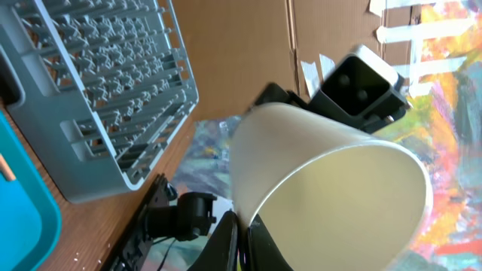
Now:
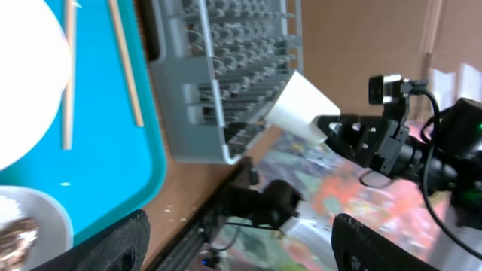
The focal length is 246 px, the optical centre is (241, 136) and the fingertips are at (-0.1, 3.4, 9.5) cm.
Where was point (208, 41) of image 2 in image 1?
[74, 74]
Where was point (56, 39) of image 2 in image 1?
out of view
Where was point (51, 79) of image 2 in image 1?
out of view
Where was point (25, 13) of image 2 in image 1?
out of view
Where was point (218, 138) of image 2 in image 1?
[114, 167]
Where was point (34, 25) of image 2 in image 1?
out of view
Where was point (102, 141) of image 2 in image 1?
out of view
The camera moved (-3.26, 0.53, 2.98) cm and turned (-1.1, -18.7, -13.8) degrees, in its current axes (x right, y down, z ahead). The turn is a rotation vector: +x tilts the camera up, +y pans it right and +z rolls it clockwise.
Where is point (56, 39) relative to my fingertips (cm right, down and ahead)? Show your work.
Same point in image 1: out of view, so can't triangulate
Estimated depth ≈ 19.7 cm
Right of the camera ≈ -15.1 cm
Down from the camera ≈ -7.9 cm
From the fingertips = (right, down, depth) − fingertips = (-15.1, -7.9, 19.7) − (-0.1, 3.4, 9.5) = (-15.0, -11.3, 10.2) cm
Is that point where the fingertips would close? no
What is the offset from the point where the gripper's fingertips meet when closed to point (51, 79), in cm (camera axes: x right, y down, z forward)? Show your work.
Same point in image 1: out of view, so can't triangulate
Estimated depth ≈ 20.9 cm
Right of the camera ≈ -16.4 cm
Down from the camera ≈ -4.9 cm
From the fingertips = (right, down, depth) − fingertips = (-16.4, -4.9, 20.9) − (-0.1, 3.4, 9.5) = (-16.3, -8.3, 11.4) cm
Is that point where the fingertips would close? no
